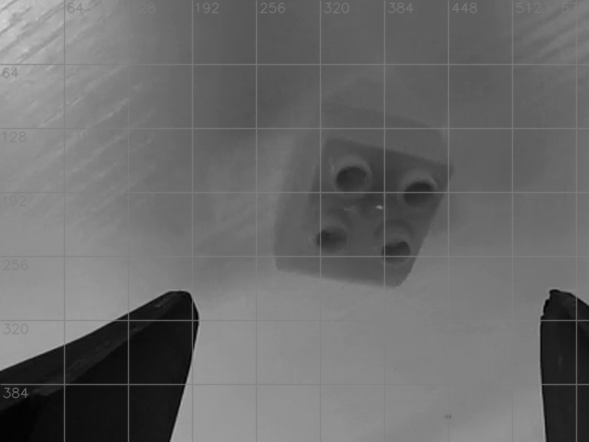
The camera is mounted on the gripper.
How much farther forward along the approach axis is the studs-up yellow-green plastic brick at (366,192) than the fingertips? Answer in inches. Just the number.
0.7
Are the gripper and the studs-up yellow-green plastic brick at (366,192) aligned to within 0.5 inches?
No
